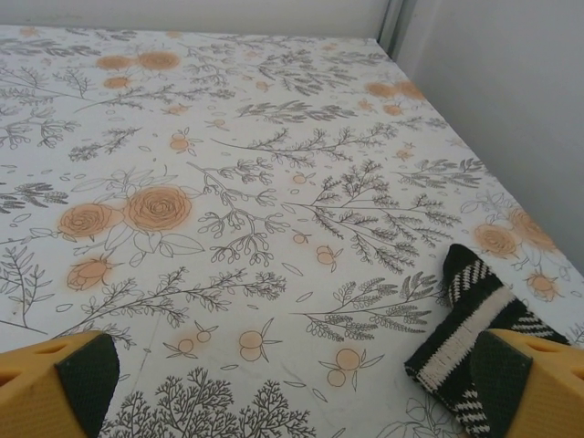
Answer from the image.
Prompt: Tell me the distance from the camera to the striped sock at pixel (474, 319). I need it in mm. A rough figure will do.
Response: 178 millimeters.

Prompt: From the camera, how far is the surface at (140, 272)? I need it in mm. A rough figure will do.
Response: 192 millimeters.

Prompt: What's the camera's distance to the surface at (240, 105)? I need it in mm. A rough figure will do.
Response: 317 millimeters.

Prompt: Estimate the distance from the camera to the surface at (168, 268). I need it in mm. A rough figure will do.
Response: 196 millimeters.

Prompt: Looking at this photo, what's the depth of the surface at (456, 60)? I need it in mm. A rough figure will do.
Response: 448 millimeters.

